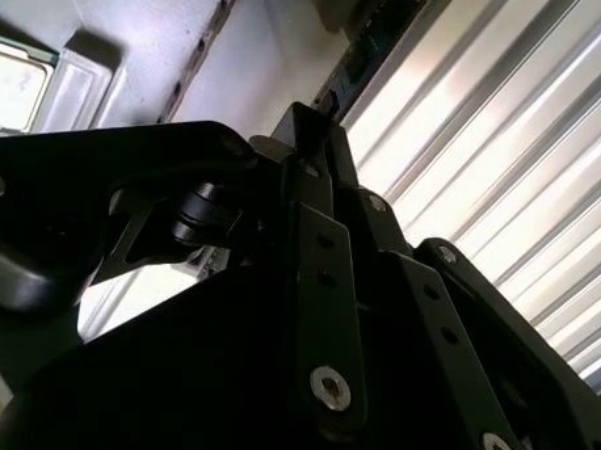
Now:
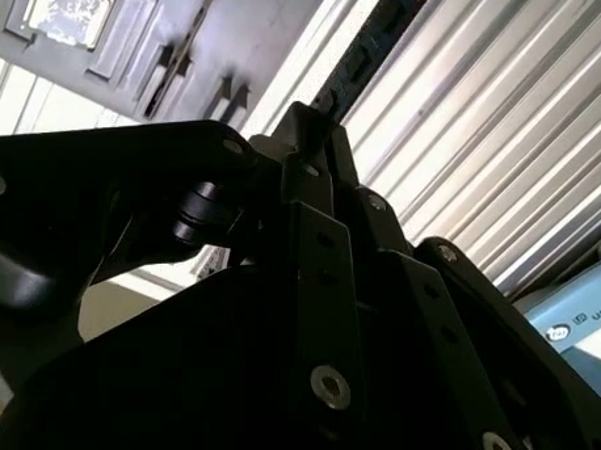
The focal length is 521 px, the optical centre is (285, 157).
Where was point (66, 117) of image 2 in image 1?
out of view
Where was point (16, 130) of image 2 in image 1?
out of view
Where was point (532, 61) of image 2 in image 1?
out of view
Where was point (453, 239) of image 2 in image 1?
hidden
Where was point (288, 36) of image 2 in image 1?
hidden
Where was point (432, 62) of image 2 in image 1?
[498, 143]
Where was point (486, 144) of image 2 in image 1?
[559, 241]
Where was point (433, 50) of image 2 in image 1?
[501, 128]
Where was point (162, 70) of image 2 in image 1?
hidden
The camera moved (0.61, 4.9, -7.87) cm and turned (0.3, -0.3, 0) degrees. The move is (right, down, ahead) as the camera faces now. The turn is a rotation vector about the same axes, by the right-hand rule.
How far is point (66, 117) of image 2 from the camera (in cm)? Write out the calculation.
Match in image 1: out of view, so can't triangulate
Estimated depth ≈ 29.7 cm
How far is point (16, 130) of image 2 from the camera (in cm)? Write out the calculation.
Match in image 1: out of view, so can't triangulate
Estimated depth ≈ 30.1 cm
